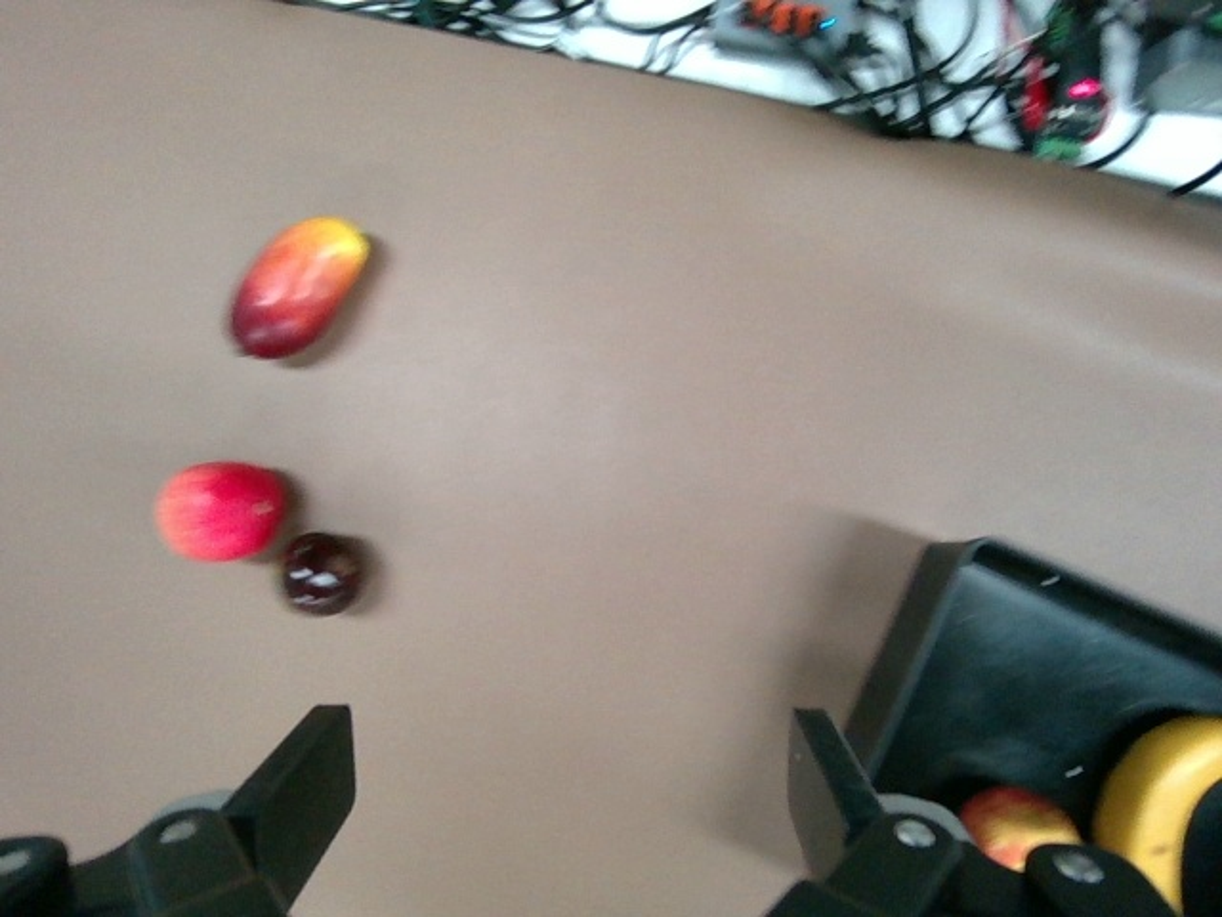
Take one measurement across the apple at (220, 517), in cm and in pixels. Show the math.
Real size ≈ 6.9 cm
Edge pixels: (220, 463), (220, 560)
Size in the image = 560 - 463 = 97 px
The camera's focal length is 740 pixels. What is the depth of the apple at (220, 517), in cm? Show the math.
Distance from the camera = focal length × real size / size in the image = 740 × 6.9 / 97 = 52.6 cm
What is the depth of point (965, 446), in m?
0.513
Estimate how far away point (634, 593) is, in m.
0.539
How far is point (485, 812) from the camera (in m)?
0.550
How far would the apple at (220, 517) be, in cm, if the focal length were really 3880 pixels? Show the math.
Distance from the camera = focal length × real size / size in the image = 3880 × 6.9 / 97 = 276.0 cm
